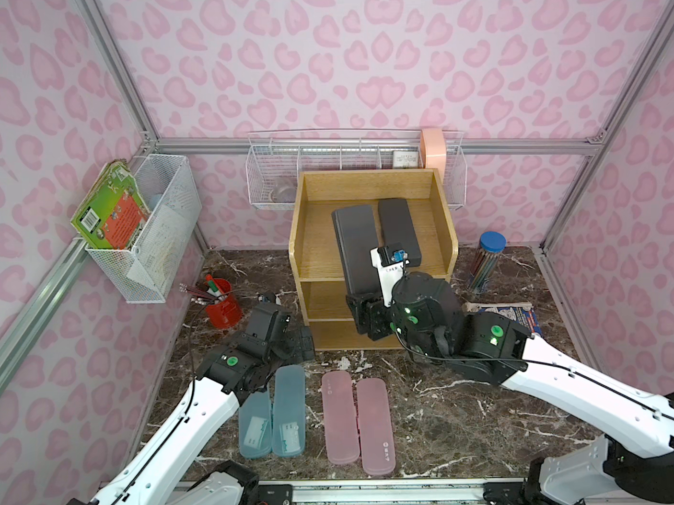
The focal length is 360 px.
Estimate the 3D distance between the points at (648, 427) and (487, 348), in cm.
18.9
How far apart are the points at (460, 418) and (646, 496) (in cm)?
44.2
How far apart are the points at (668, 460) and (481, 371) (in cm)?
21.5
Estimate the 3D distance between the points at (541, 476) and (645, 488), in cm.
24.1
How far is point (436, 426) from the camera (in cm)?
85.8
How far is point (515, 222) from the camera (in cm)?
121.0
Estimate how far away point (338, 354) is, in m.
0.979
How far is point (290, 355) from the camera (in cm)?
69.6
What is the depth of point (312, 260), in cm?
76.6
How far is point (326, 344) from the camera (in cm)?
97.6
